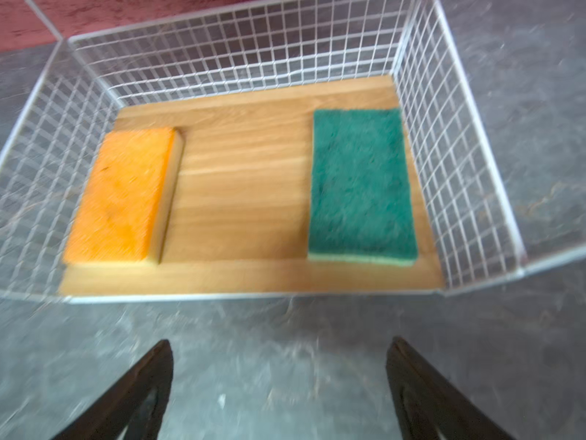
Teleop here, how wide is the orange sponge at <120, 198> so I can set the jaws?
Answer: About 74 mm
What distance separates the green sponge at <361, 182> from the orange sponge at <120, 198>?
Answer: About 189 mm
Looking at this photo, what's the depth of the green sponge at <361, 182>?
Answer: About 176 mm
With the gripper opened to 30 mm, will the green sponge at <361, 182> fit between the fingers?
Answer: No
